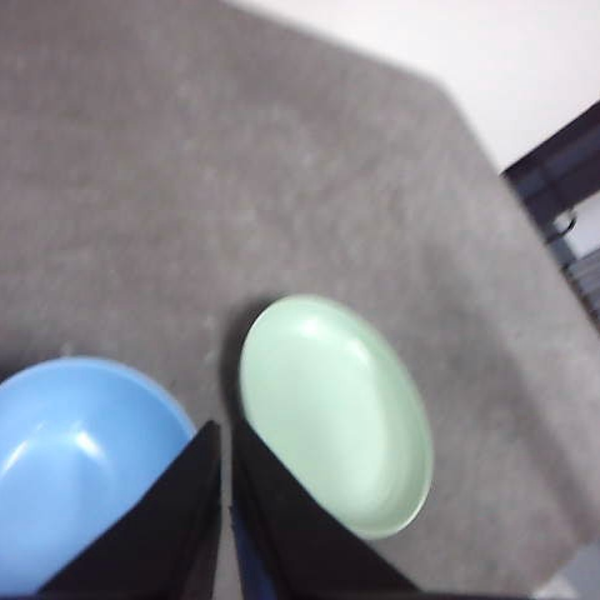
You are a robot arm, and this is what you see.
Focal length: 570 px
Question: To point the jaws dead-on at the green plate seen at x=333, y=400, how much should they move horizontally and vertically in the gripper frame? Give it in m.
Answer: Right by 0.091 metres, then down by 0.182 metres.

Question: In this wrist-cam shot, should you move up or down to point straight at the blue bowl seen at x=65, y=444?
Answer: Down.

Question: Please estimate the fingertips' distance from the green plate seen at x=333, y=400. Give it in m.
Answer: About 0.384 metres.

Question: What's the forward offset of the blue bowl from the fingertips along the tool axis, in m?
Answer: About 0.181 metres.

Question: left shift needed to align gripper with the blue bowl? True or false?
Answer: True.

